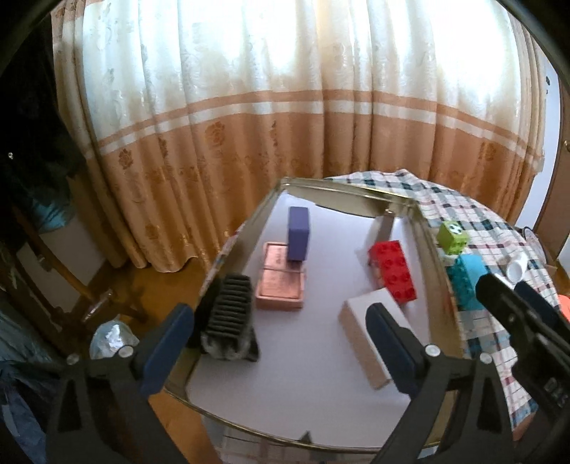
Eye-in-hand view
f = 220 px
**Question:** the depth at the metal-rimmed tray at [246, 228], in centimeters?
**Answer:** Depth: 23 cm.

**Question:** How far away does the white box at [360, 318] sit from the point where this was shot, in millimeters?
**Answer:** It's roughly 153 mm from the lens.

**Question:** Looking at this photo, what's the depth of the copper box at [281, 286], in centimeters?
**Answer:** I'd estimate 19 cm.

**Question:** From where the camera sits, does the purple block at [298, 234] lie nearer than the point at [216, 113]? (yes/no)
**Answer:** Yes.

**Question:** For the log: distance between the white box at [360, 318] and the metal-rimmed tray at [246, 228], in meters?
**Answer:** Estimated: 0.14 m.

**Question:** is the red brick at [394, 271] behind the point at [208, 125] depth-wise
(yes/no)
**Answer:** No.

